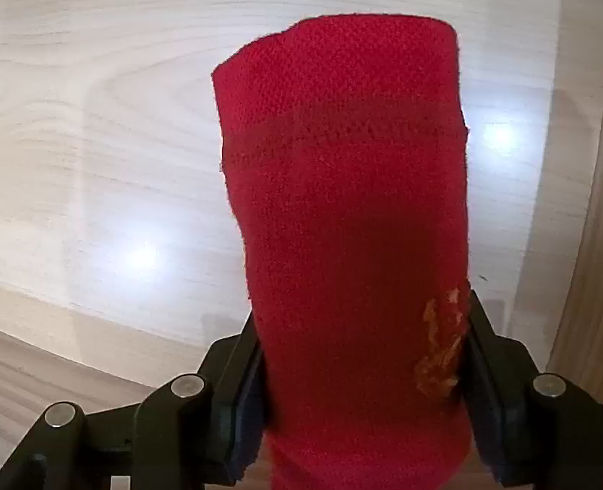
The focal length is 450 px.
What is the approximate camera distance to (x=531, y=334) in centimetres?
13.6

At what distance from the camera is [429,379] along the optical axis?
83 millimetres

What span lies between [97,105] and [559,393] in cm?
15.1

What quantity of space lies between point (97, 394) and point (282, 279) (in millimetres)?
124

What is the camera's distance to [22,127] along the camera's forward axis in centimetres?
14.0

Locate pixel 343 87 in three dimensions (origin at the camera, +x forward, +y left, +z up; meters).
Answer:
(0.070, -0.007, 0.026)

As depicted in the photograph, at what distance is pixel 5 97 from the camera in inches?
5.41

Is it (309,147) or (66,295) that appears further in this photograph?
(66,295)

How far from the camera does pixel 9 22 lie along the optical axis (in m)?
0.13

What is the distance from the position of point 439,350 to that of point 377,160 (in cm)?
3.9

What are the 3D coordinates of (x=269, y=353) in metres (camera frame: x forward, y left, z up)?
(0.087, 0.007, -0.022)

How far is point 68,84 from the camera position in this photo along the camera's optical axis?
0.434 ft

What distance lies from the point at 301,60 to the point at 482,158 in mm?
73

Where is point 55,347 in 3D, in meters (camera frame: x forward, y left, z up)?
(0.170, 0.109, -0.048)

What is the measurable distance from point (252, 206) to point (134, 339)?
105 mm

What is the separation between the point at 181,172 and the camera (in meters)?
0.14

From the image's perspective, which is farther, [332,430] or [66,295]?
[66,295]

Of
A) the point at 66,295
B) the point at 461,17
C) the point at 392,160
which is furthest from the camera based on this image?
the point at 66,295

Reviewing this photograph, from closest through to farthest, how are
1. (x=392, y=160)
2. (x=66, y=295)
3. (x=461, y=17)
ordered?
(x=392, y=160)
(x=461, y=17)
(x=66, y=295)

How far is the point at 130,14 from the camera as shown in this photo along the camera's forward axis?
0.400ft

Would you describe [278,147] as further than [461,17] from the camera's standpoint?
No

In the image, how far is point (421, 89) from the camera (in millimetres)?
71

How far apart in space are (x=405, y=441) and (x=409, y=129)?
65 mm
